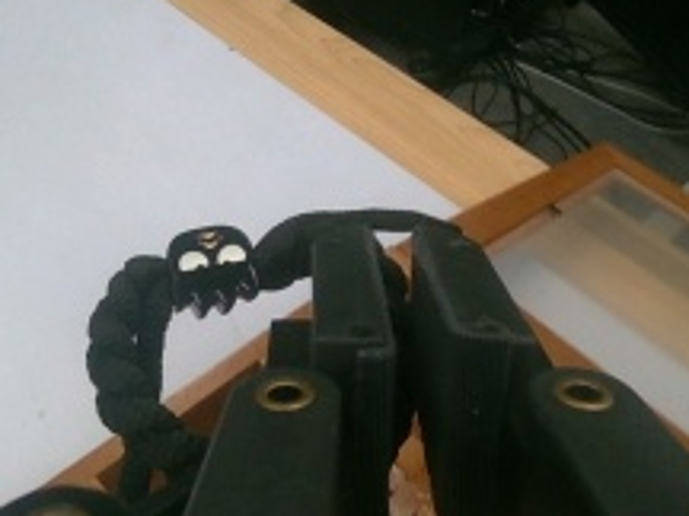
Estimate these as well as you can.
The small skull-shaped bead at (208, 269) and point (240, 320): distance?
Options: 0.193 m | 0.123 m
0.193 m
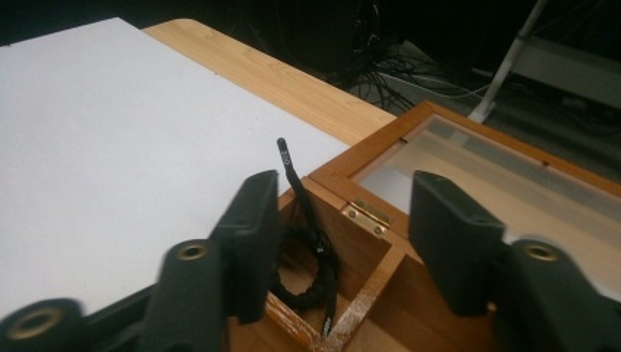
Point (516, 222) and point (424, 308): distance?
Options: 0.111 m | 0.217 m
0.111 m
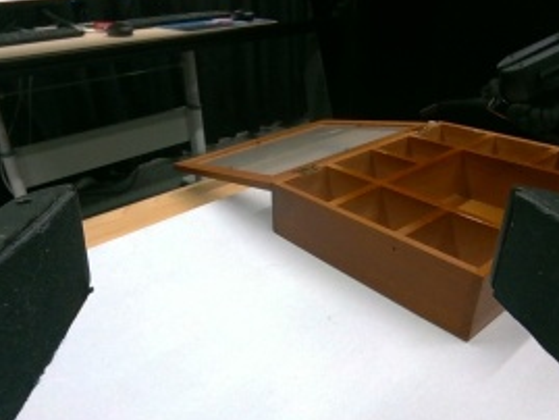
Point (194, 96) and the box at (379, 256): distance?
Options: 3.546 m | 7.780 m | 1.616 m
1.616 m
